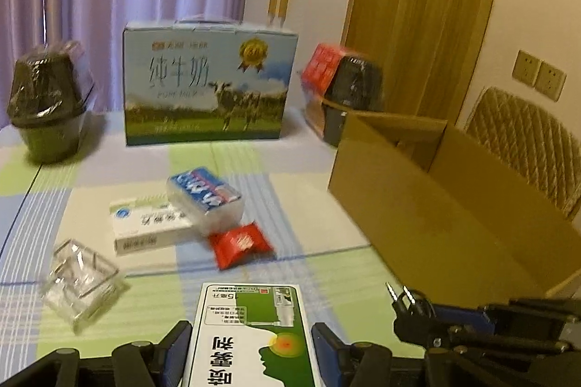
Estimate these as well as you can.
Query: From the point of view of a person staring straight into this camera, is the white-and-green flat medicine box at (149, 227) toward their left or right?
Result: right
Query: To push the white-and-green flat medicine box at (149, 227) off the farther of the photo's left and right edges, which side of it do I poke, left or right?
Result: left
